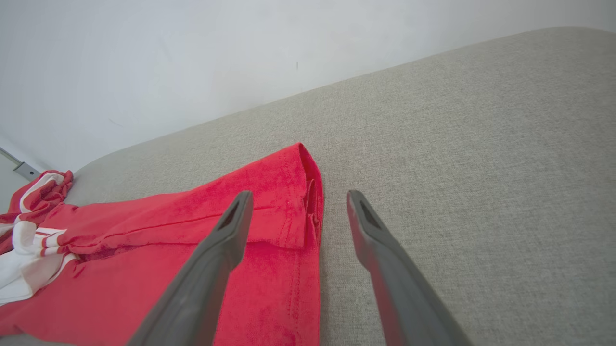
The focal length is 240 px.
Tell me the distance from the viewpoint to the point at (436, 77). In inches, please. about 10.8 inches
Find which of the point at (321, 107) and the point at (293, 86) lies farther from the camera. the point at (293, 86)
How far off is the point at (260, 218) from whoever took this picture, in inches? about 6.9 inches
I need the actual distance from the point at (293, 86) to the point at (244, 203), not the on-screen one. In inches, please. about 19.3 inches
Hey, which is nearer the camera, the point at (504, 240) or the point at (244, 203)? the point at (244, 203)
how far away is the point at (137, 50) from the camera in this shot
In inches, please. about 20.2 inches
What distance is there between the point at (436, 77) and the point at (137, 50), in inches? about 23.6 inches
